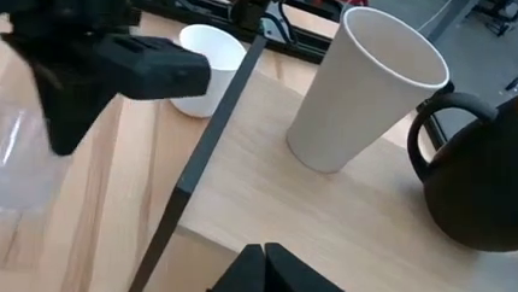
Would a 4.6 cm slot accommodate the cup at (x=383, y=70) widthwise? no
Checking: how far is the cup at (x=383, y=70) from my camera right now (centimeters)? 23.3 cm
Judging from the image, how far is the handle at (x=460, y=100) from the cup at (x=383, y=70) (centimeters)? 8.7 cm
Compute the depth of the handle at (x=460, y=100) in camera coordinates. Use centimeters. 27.8 cm
